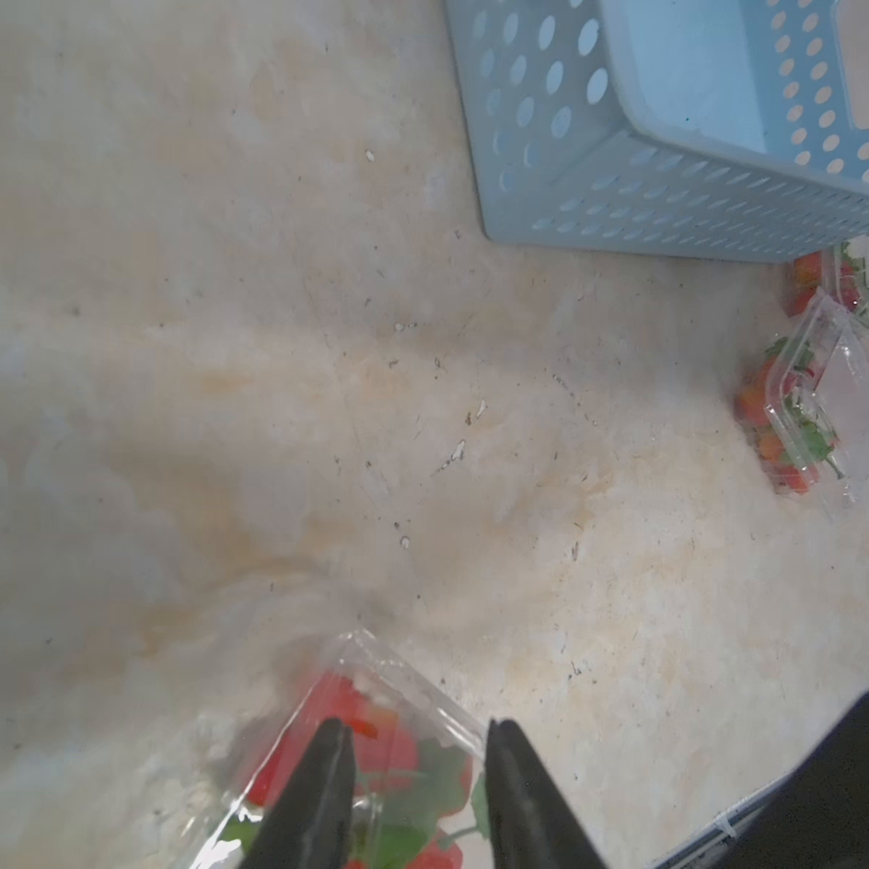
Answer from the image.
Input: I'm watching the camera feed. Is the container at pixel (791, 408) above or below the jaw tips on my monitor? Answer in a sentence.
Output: In the camera image, the container at pixel (791, 408) is above the jaw tips.
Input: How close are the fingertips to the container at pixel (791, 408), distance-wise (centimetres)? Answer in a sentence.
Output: Distance is 31.1 centimeters.
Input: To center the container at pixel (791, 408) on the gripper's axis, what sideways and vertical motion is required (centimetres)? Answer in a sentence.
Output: Shift 23.3 centimeters right and 2.2 centimeters down.
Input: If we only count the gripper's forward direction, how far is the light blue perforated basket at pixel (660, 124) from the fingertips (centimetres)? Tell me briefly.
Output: Around 11.0 centimeters to go.
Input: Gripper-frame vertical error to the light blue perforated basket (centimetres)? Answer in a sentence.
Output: Go 10.4 centimeters up.
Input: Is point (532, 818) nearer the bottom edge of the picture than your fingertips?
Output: Yes.
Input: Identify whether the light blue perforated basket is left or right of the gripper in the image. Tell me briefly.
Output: Right, I think.
